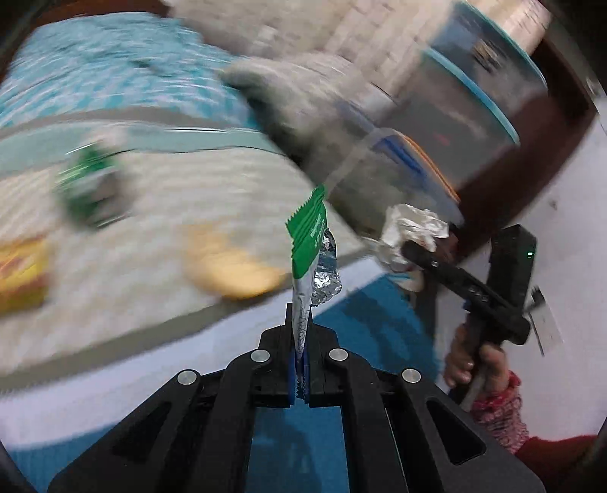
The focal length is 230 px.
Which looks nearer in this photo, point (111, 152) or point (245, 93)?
point (111, 152)

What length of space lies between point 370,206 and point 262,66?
516mm

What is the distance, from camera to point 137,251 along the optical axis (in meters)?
0.20

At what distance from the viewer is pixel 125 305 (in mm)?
160

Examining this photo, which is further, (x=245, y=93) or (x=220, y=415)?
(x=245, y=93)

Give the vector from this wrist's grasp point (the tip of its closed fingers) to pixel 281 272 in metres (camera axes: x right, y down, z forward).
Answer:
(-0.021, -0.013, 0.160)

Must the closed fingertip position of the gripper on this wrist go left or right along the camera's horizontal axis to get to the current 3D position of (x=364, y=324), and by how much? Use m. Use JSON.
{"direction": "right", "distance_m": 0.095}

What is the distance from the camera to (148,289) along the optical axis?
0.599 feet

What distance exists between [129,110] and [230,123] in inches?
11.32

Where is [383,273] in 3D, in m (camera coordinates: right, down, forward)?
(0.161, 0.035, 0.422)

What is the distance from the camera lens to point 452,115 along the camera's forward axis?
0.42m

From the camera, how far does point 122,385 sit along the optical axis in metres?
0.12

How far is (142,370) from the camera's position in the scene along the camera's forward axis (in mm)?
137

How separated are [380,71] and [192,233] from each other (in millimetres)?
1230

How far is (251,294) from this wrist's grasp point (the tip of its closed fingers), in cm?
10.6

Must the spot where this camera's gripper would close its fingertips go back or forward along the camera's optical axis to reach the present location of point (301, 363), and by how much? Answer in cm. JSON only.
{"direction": "back", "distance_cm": 4.9}

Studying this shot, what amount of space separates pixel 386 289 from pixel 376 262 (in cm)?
6.1

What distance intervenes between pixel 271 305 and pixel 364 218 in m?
0.46

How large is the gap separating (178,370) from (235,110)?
0.66m

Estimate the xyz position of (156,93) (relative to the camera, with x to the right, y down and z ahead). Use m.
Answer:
(-0.379, -0.431, 0.418)

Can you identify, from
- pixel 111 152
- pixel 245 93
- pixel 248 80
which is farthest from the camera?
pixel 245 93

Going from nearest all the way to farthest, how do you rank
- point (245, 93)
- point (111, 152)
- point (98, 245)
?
point (98, 245), point (111, 152), point (245, 93)

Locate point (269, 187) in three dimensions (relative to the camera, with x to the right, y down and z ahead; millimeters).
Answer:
(-52, -121, 399)

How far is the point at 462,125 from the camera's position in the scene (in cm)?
42.6

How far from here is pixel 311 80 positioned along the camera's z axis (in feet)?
1.85

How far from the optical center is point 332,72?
2.067 ft
